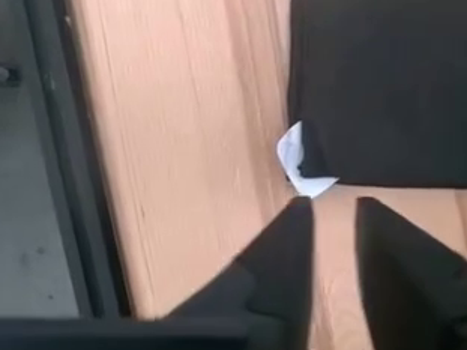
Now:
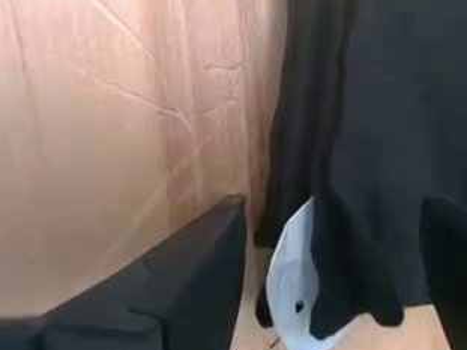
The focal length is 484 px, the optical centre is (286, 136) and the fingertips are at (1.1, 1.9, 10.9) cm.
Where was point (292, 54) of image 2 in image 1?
[292, 51]
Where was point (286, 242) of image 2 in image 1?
[290, 134]
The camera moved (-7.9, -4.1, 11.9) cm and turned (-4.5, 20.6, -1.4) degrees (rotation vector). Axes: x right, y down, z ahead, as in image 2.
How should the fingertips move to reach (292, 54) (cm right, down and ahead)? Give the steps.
Same point in image 1: (292, 51)
Lens distortion: small
Without the rotation = (292, 51) rotated by (4.5, -20.6, 1.4) degrees = (112, 2)
Parallax in x = 112 - 292 = -180 px
Pixels from centre = 112 - 286 = -174 px
Depth = (focal length * move right - pixels from centre * move ahead) / parallax = (484 * (-7.9) - (-174) * 11.9) / (-180) = (-3823.6 - (-2070.6)) / (-180) = -1753 / (-180) = 9.7 cm
Right of the camera = (x - centre x) * depth / focal length = (292 - 286) * 9.7 / 484 = 0.1 cm
Down from the camera = (y - centre y) * depth / focal length = (54 - 136) * 9.7 / 484 = -1.6 cm
Offset = (right, down, depth) - fingertips = (0.1, -1.6, 9.7) - (1.1, 1.9, 10.9) = (-1.0, -3.5, -1.2) cm
Between the fingers? no
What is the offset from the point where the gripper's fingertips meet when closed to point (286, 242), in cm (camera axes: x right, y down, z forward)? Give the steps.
Same point in image 1: (290, 134)
Lens distortion: small
Without the rotation = (290, 134) rotated by (4.5, -20.6, 1.4) degrees = (109, 92)
Parallax in x = 109 - 286 = -177 px
Pixels from centre = 109 - 286 = -177 px
Depth = (focal length * move right - pixels from centre * move ahead) / parallax = (484 * (-7.9) - (-177) * 11.9) / (-177) = (-3823.6 - (-2106.3)) / (-177) = -1717.3 / (-177) = 9.7 cm
Right of the camera = (x - centre x) * depth / focal length = (286 - 286) * 9.7 / 484 = 0.0 cm
Down from the camera = (y - centre y) * depth / focal length = (242 - 136) * 9.7 / 484 = 2.1 cm
Offset = (right, down, depth) - fingertips = (0.0, 2.1, 9.7) - (1.1, 1.9, 10.9) = (-1.1, 0.2, -1.2) cm
Between the fingers? yes
